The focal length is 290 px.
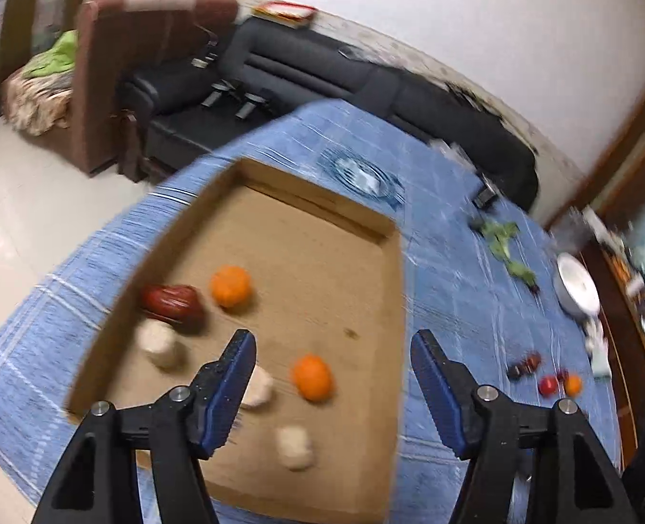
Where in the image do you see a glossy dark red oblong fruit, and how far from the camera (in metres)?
[174,302], 0.184 metres

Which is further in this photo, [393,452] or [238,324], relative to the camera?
[238,324]

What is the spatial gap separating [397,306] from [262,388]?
14.3cm

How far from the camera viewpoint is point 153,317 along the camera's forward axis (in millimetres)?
189

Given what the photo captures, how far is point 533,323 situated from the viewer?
37.5 centimetres

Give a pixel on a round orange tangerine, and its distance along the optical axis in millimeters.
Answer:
(313, 376), 187 millimeters

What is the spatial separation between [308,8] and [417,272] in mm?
1602

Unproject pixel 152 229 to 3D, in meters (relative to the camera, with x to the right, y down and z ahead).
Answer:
(-0.156, -0.029, 0.237)

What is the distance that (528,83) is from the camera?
106.2 centimetres

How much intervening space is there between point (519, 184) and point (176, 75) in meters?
1.727

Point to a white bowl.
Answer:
(577, 288)

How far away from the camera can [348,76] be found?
1172 mm

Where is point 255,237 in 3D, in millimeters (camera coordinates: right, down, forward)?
(-65, -24, 282)

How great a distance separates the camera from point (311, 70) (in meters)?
1.195

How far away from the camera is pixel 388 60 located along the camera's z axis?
113.9 centimetres

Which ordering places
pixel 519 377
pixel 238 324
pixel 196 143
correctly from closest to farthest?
pixel 238 324 < pixel 519 377 < pixel 196 143

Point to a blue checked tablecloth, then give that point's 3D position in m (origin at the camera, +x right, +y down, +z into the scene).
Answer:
(460, 299), at (0.177, 0.049, 0.347)

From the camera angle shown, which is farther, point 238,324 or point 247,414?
point 238,324

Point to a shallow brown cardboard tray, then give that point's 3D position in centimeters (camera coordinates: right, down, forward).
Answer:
[398,299], at (7.0, 3.5, 26.4)

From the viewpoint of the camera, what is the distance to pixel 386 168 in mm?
509

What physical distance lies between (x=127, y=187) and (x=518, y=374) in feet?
5.285

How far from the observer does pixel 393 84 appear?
1155 millimetres
